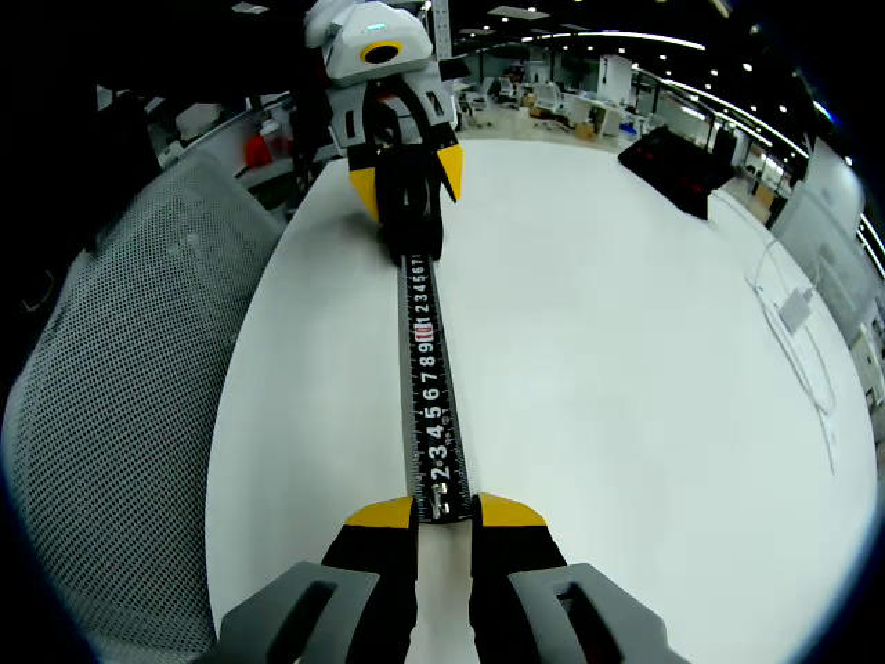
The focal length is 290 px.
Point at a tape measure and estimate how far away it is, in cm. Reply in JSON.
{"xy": [440, 490], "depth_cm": 11.6}
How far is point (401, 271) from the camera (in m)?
0.213
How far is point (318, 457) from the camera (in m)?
0.139
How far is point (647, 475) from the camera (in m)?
0.120
